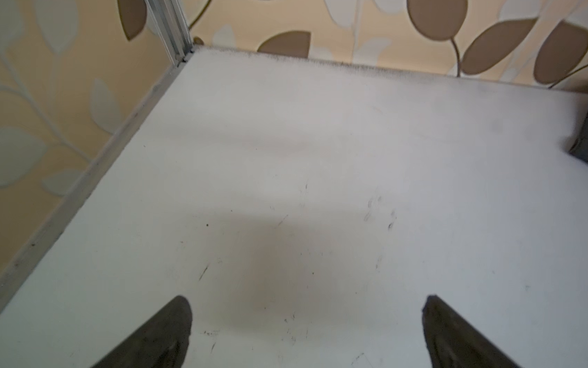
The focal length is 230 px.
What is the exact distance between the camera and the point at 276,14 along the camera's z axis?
377mm

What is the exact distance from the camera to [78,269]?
221 millimetres

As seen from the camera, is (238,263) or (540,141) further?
(540,141)

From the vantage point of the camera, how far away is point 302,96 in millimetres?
343

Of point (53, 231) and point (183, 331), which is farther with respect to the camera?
point (53, 231)

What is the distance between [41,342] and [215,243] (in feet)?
0.45

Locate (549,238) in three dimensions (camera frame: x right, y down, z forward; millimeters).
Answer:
(262, 52, 223)

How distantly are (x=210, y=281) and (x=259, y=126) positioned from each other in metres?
0.18

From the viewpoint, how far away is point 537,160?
27.6 centimetres

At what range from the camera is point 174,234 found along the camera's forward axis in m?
0.23

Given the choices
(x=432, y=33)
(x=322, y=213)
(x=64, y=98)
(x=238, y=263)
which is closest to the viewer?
(x=238, y=263)

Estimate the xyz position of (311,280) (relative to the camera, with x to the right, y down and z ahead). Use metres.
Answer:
(0.016, 0.079, 0.209)

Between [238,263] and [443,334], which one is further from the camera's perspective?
[238,263]

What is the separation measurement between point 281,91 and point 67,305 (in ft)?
1.03

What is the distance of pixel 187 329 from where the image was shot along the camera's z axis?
0.316 ft

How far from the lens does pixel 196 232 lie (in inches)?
9.25

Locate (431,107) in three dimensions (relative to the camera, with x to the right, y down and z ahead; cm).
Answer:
(20.5, -10.6, 32.9)

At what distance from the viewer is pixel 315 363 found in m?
0.18

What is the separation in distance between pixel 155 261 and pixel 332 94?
0.29 metres

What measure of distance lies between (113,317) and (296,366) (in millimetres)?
151

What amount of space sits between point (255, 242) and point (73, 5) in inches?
12.28

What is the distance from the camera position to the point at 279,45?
41.5cm

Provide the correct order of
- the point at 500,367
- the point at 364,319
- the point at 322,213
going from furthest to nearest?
the point at 322,213
the point at 364,319
the point at 500,367
